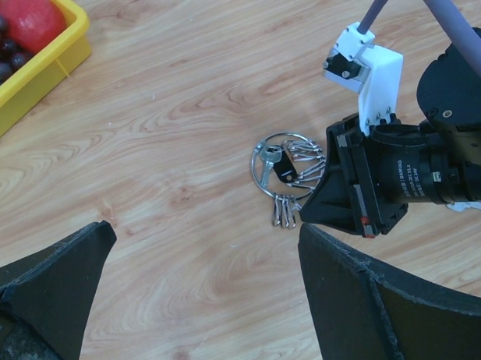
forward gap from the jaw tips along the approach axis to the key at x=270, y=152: 20.2 centimeters
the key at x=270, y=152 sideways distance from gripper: 7.8 centimeters right
